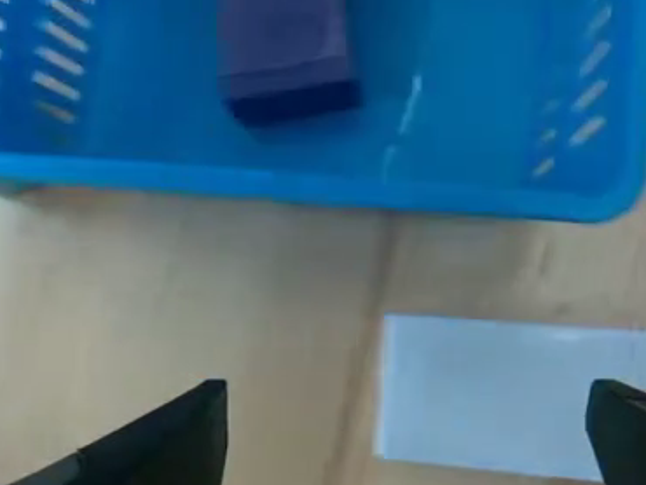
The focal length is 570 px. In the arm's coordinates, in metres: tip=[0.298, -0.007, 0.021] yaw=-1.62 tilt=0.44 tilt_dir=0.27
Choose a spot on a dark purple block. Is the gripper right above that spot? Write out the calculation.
Dark purple block: at (287, 49)
Going straight down, the gripper lands at: (421, 388)
Error right in the picture ≈ -0.032 m
Error up in the picture ≈ 0.085 m
Picture right, in the arm's axes = (cos(yaw), sin(yaw)) = (cos(-1.62), sin(-1.62)) = (-0.049, -0.999)
Picture up, in the arm's axes = (-sin(yaw), cos(yaw)) = (0.999, -0.049)
Move = error right × picture right + error up × picture up = -0.032 × (-0.049, -0.999) + 0.085 × (0.999, -0.049) = (0.086, 0.028) m
New position = tip + move = (0.298, -0.007) + (0.086, 0.028) = (0.384, 0.021) m
Distance to move = √(0.086² + 0.028²) = 0.090 m
Lined up (within 0.02 m)? 0.090 ≥ 0.02, so no
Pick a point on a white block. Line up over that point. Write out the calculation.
White block: at (514, 398)
Going straight down, the gripper lands at: (421, 388)
Error right in the picture ≈ 0.023 m
Error up in the picture ≈ -0.003 m
Picture right, in the arm's axes = (cos(yaw), sin(yaw)) = (cos(-1.62), sin(-1.62)) = (-0.049, -0.999)
Picture up, in the arm's axes = (-sin(yaw), cos(yaw)) = (0.999, -0.049)
Move = error right × picture right + error up × picture up = 0.023 × (-0.049, -0.999) + (-0.003) × (0.999, -0.049) = (-0.004, -0.023) m
New position = tip + move = (0.298, -0.007) + (-0.004, -0.023) = (0.294, -0.030) m
Distance to move = √((-0.004)² + (-0.023)²) = 0.023 m
Lined up already (within 0.02 m)? 0.023 ≥ 0.02, so no
